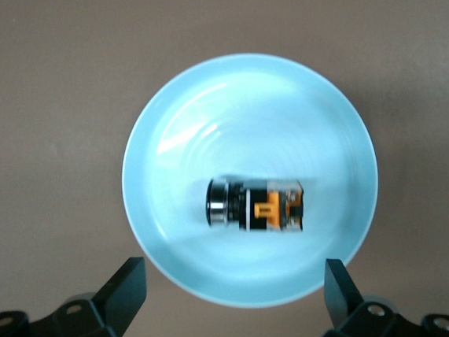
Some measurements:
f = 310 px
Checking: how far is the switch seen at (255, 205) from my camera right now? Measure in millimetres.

Roughly 204 millimetres from the viewpoint.

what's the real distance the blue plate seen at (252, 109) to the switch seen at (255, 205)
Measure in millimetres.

Around 71 millimetres.

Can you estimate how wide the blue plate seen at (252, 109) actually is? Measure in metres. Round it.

That'd be about 0.18 metres.

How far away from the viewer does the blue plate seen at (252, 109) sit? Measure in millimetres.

Estimated at 227 millimetres.

